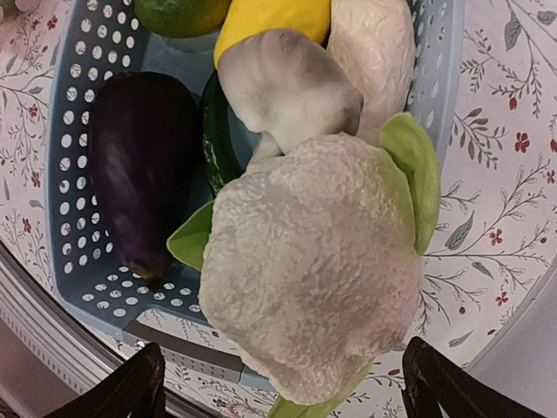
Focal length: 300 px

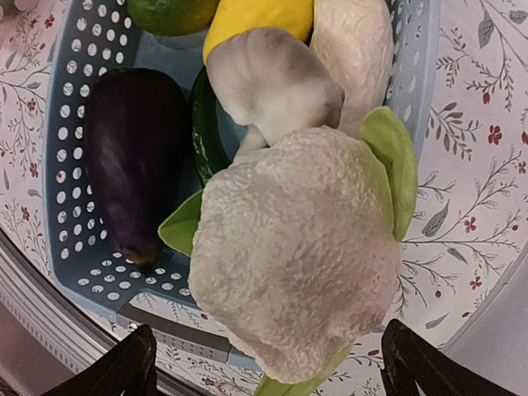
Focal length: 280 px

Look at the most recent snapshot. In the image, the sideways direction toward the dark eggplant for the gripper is left.
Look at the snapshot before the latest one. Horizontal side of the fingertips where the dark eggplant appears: left
